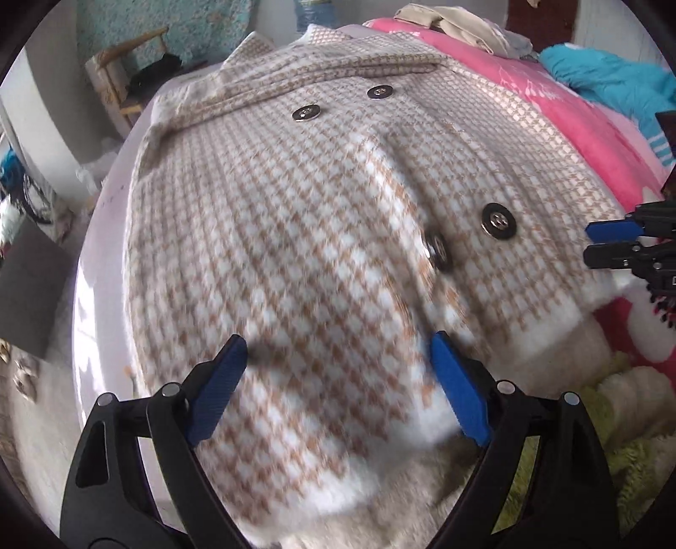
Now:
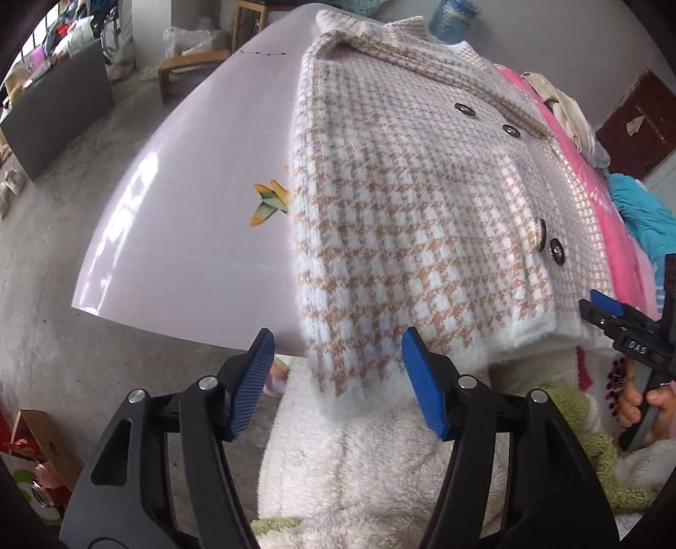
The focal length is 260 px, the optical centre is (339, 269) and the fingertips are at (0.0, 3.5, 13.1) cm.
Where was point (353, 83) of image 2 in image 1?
[168, 189]
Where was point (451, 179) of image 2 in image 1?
[279, 249]
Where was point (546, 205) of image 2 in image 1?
[457, 162]
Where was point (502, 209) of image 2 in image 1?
[370, 242]
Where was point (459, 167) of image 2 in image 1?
[290, 219]
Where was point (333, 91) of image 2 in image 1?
[146, 222]
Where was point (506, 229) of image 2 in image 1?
[381, 274]
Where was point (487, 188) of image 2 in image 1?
[343, 218]
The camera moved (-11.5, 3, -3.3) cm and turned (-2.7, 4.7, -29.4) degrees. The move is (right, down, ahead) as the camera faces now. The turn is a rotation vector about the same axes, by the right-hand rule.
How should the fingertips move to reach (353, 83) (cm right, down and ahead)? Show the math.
Same point in image 1: (168, 189)
Lens distortion: too large to triangulate
Depth ~ 18.9 cm
Right of the camera ~ 1.2 cm
Down from the camera ~ -16.6 cm
Offset = (right, down, depth) - fingertips = (1.2, -16.6, 18.9) - (0.0, 3.5, 13.1) = (1.2, -20.1, 5.8) cm
Between the fingers? no
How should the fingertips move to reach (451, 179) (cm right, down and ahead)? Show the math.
Same point in image 1: (279, 249)
Lens distortion: too large to triangulate
Depth ~ 16.8 cm
Right of the camera ~ 8.1 cm
Down from the camera ~ -6.6 cm
Offset = (right, down, depth) - fingertips = (8.1, -6.6, 16.8) - (0.0, 3.5, 13.1) = (8.1, -10.1, 3.7) cm
Between the fingers? no
